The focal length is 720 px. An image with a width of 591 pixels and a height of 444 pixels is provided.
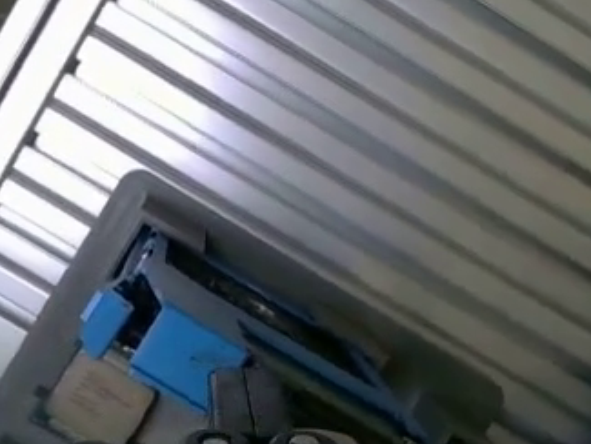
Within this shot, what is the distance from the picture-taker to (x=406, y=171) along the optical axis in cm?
35.7

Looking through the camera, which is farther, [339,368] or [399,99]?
[399,99]

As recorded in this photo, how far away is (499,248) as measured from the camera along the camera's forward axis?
0.369m

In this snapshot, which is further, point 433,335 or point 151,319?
point 433,335

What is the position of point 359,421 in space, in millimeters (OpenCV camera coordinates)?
(18, 58, 217)

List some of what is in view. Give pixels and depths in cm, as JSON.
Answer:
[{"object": "disk", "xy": [186, 348], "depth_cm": 19.0}]

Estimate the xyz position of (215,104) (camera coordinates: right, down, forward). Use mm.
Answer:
(-39, -56, 341)

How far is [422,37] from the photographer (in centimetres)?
34.9

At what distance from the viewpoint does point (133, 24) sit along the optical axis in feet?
1.085

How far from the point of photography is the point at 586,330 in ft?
1.250

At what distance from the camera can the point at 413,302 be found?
0.368 m

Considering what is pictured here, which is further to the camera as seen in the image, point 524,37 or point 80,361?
point 524,37

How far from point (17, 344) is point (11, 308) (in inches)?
0.72

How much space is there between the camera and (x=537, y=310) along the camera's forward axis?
376 mm

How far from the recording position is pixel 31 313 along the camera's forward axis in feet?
1.129

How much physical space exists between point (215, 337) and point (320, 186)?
17.1 centimetres

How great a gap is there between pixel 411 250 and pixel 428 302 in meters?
0.028

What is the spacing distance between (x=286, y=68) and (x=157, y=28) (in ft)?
0.212
